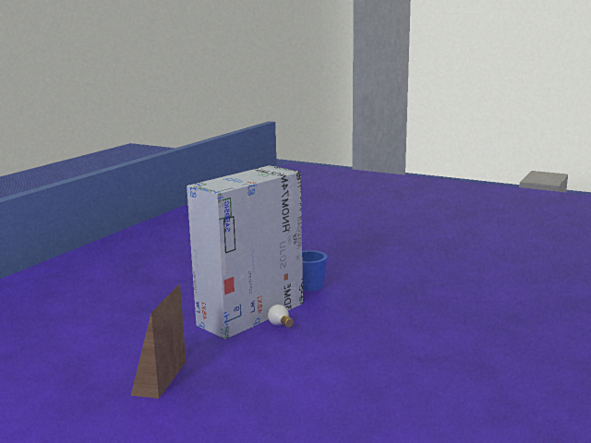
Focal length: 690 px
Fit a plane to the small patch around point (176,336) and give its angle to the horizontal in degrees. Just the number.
90

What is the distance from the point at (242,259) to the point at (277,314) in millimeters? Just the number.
85

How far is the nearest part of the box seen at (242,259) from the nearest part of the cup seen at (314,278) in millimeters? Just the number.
29

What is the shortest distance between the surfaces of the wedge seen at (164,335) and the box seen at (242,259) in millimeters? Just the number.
67

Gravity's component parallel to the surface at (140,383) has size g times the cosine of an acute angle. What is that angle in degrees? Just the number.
0

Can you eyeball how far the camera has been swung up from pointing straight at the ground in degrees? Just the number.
72

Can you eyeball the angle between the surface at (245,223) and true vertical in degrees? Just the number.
0

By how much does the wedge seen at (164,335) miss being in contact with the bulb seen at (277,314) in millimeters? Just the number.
126

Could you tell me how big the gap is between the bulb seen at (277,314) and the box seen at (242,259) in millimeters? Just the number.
6

